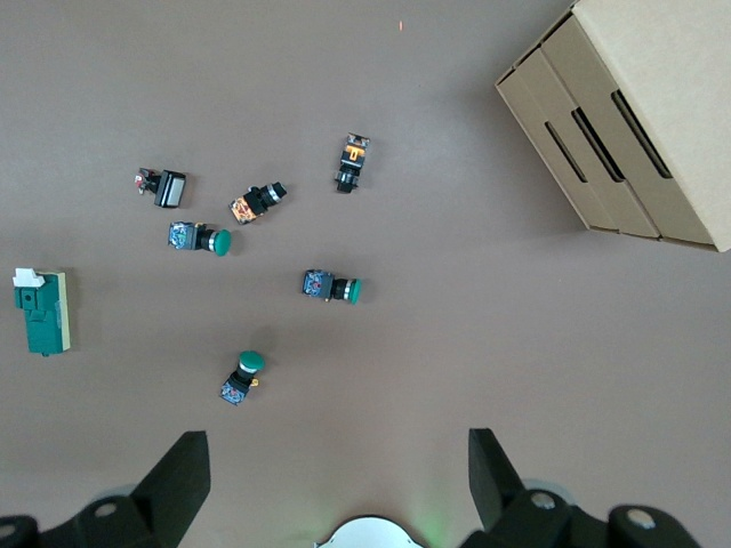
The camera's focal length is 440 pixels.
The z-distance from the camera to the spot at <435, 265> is 63.9 centimeters.
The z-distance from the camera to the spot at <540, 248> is 63.0 centimeters.
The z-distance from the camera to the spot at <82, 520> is 10.1 centimeters.
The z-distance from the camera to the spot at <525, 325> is 65.2 centimeters.
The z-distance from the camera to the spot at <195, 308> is 66.2 centimeters.
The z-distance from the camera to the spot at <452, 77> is 59.1 centimeters.
